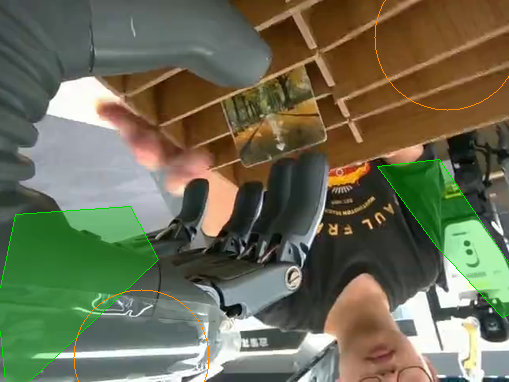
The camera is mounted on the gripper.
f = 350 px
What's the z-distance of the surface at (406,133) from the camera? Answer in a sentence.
The surface at (406,133) sits about 20.1 cm away.
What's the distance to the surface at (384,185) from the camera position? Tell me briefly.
Roughly 76.0 cm.
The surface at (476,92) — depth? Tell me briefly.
18.0 cm, roughly.
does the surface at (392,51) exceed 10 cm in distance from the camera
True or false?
true
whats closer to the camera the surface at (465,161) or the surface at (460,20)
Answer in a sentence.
The surface at (460,20) is closer to the camera.
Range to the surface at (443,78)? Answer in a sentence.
Its depth is about 16.5 cm.
